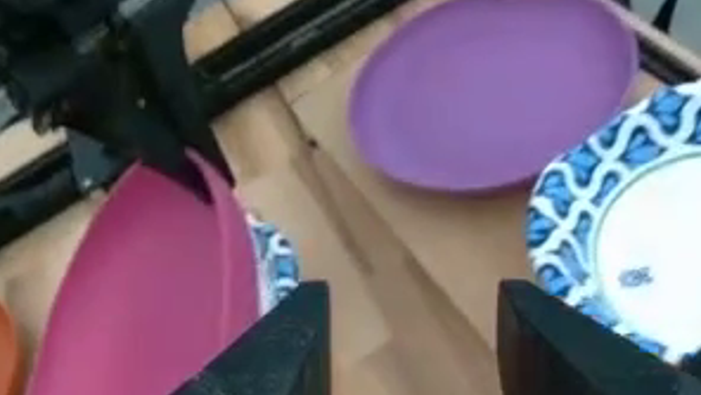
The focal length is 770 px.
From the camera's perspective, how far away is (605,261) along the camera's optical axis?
427 mm

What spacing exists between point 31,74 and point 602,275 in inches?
11.96

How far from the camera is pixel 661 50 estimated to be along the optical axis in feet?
1.817

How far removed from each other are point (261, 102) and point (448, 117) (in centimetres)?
23.3

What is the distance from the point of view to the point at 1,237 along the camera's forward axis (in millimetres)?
705

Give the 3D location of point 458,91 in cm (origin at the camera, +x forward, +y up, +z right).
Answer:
(54.2, 7.5, 7.6)

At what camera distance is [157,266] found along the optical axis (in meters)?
0.341

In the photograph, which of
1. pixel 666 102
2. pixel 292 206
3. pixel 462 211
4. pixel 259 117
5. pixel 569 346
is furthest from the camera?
pixel 259 117

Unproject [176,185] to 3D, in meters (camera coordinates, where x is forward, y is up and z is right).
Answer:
(0.326, 0.005, -0.073)

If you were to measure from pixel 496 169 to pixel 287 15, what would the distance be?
13.65 inches

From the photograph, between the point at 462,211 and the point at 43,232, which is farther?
the point at 43,232

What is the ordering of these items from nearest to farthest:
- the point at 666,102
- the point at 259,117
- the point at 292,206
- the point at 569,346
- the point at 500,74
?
1. the point at 569,346
2. the point at 666,102
3. the point at 500,74
4. the point at 292,206
5. the point at 259,117

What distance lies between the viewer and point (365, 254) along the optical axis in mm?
553

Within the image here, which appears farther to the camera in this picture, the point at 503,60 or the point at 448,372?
the point at 503,60

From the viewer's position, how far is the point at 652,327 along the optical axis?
1.298 feet

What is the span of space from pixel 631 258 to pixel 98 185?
1.519ft

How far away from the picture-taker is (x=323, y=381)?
91 millimetres

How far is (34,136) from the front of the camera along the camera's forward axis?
805 mm

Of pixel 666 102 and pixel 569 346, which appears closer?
pixel 569 346

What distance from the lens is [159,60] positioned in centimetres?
29.4

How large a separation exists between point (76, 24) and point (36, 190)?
46.9 cm

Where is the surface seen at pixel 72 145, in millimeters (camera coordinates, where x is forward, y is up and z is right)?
(729, 50, -264)

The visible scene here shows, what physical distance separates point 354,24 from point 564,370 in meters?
0.661
